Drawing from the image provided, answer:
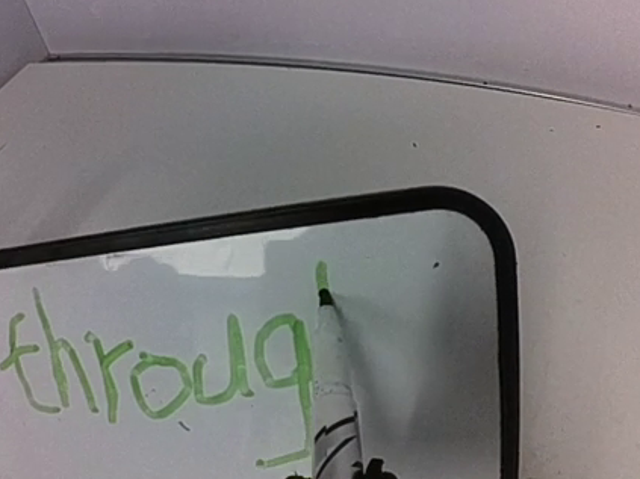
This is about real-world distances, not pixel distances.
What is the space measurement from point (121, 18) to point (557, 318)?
0.652 metres

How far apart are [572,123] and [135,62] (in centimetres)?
53.4

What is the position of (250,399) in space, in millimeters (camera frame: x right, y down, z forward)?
(-20, 46, 144)

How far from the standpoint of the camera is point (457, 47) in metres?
0.500

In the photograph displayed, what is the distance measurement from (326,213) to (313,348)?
0.035 metres

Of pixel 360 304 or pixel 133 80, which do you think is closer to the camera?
pixel 360 304

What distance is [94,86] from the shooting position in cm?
61.6

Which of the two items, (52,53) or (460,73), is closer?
(460,73)

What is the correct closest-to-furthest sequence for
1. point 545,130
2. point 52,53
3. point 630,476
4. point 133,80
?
point 630,476
point 545,130
point 133,80
point 52,53

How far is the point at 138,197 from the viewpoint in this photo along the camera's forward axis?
1.482 ft

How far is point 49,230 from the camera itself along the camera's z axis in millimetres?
445

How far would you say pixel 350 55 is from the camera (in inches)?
22.06

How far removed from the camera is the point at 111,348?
14.5cm

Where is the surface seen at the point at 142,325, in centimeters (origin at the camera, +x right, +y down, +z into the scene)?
(-5.1, 2.5, 14.2)

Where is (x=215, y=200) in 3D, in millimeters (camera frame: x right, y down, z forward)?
(-87, -33, 430)

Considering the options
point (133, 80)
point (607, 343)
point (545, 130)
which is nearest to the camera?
point (607, 343)

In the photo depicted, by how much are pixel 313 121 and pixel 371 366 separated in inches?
14.52

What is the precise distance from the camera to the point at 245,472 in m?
0.150

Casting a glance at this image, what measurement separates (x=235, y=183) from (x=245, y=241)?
0.314 metres

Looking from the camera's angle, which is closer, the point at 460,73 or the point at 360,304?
the point at 360,304

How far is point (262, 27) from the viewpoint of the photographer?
579mm

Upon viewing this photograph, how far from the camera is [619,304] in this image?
0.997 feet
